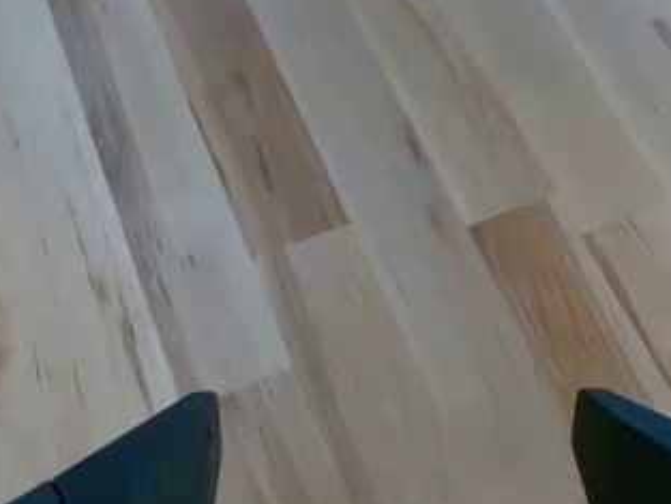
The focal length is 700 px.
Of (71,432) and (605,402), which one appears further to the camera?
(71,432)

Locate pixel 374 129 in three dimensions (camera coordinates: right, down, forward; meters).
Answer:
(0.017, -0.053, 0.309)

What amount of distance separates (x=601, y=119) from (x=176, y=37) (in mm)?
197

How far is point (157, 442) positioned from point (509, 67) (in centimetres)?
28.5

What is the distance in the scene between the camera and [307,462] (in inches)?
9.75

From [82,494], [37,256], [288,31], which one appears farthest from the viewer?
[288,31]

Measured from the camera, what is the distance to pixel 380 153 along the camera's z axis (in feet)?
0.996

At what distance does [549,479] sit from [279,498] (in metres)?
0.099

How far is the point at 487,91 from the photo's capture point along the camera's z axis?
1.050 feet

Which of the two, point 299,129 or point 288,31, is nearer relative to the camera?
point 299,129

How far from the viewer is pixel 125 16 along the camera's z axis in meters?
0.329

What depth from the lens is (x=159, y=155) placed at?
298 millimetres

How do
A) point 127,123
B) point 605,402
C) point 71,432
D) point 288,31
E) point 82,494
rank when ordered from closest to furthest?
point 82,494, point 605,402, point 71,432, point 127,123, point 288,31

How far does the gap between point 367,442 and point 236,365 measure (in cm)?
5.7

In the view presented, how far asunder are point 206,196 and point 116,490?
8.95 inches

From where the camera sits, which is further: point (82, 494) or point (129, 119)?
point (129, 119)

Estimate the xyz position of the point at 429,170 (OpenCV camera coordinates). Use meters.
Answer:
(0.040, -0.034, 0.301)

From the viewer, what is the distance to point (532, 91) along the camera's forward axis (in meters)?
0.322

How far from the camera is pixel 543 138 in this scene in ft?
1.021

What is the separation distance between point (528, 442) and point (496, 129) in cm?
13.8

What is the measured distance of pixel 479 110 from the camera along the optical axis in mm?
316

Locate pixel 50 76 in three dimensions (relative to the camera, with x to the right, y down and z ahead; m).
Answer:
(-0.127, -0.078, 0.313)

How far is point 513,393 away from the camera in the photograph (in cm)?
26.2
